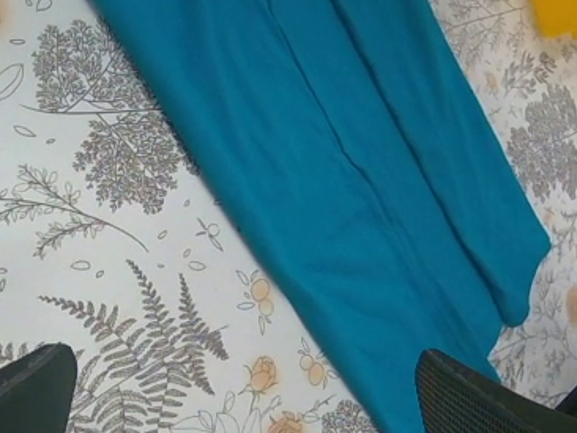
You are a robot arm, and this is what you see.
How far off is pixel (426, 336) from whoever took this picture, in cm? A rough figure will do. 41 cm
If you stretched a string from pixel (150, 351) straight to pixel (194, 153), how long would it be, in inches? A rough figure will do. 4 in
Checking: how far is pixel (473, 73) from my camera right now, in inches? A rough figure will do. 20 in
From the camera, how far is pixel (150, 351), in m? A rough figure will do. 0.27 m
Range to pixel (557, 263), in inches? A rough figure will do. 22 in
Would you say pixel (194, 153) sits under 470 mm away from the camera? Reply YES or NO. YES
